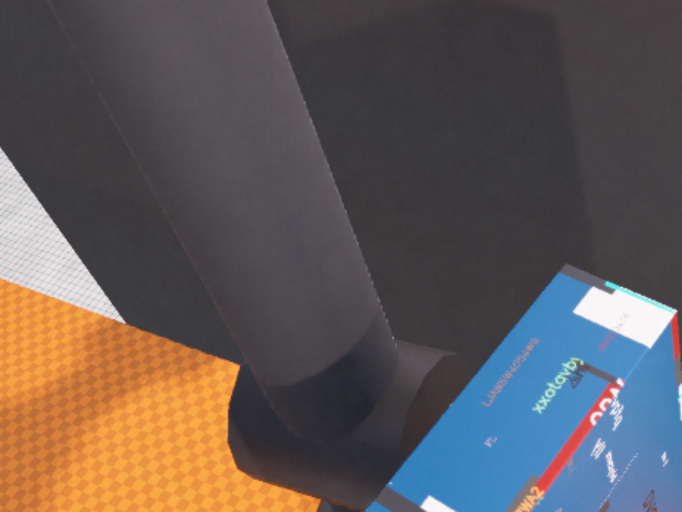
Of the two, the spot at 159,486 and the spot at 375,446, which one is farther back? That would be the spot at 159,486.
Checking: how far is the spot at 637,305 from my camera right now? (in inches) Around 17.7in.
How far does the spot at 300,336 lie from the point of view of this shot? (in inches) That's 20.1in.
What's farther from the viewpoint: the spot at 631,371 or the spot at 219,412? The spot at 219,412 sits farther back.
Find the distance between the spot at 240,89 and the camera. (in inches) About 16.4in.
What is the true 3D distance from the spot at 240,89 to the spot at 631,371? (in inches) I'd say 7.6in.
